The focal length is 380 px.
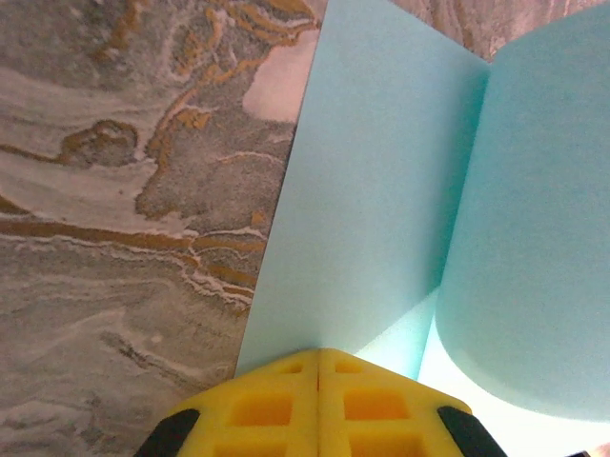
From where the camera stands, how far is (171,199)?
0.060 meters

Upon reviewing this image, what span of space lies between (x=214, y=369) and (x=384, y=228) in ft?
0.162

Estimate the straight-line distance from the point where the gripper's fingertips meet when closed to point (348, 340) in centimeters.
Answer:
1.1

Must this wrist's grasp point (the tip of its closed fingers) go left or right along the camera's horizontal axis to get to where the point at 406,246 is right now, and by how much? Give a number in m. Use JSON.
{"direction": "right", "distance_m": 0.024}

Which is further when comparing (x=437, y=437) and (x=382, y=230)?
(x=382, y=230)

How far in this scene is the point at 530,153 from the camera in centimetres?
6.9

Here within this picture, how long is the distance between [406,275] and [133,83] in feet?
0.254

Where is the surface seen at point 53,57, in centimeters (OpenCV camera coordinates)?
(-3.2, -2.2, 4.6)

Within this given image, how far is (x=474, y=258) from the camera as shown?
3.25 inches

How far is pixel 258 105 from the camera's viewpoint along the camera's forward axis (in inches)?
2.46

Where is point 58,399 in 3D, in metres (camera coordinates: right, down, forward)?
(-0.042, 0.029, 0.062)

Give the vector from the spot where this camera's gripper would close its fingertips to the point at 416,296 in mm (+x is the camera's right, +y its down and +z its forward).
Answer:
(29, -16, 14)

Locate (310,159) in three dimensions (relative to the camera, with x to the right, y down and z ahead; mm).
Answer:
(0, -13, 72)

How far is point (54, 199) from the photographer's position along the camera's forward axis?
2.04 inches

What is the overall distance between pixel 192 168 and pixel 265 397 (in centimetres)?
4.4

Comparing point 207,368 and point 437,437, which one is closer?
point 437,437

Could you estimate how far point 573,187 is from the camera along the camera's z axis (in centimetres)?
6.5

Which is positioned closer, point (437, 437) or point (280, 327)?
point (437, 437)

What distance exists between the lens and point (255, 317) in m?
0.078

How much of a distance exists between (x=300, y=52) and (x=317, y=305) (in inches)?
2.09

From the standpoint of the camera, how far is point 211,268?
6.9cm

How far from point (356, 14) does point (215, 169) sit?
3.7 centimetres

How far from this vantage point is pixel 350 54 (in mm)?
68
